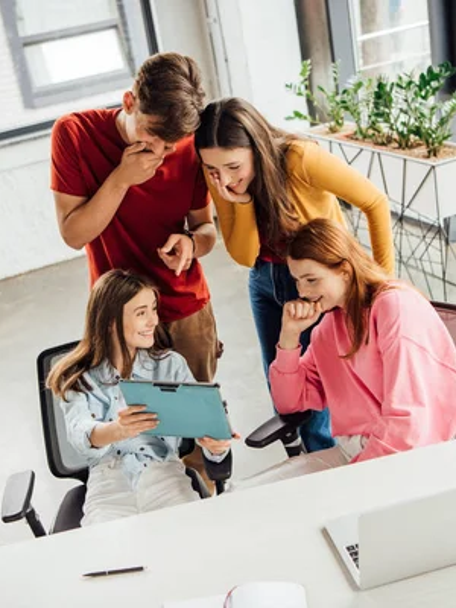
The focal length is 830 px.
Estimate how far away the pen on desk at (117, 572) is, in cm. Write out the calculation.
Opposite edges: (81, 575), (145, 568)
Physical size ≈ 12.2 cm
Size in pixels = sqrt((145 - 81)^2 + (575 - 568)^2) = 64 px
Depth = focal length * physical size / size in pixels = 830 * 12.2 / 64 = 158.2 cm
